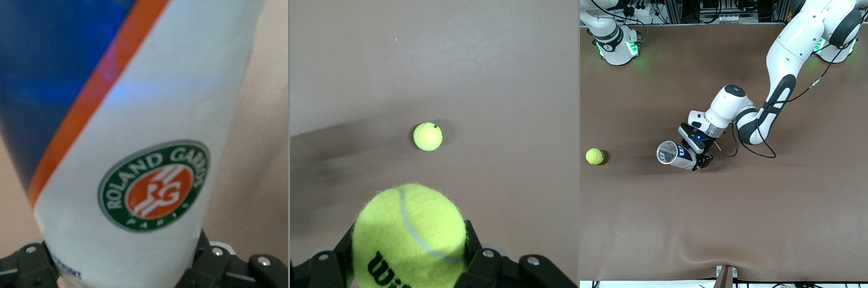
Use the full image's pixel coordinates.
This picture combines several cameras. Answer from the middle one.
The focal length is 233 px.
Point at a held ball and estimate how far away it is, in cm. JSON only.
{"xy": [409, 237], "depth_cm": 10.8}
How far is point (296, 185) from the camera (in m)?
0.61
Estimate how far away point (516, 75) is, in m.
0.55
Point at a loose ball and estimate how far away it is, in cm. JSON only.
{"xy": [429, 136], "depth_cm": 52.5}
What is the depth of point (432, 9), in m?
0.51
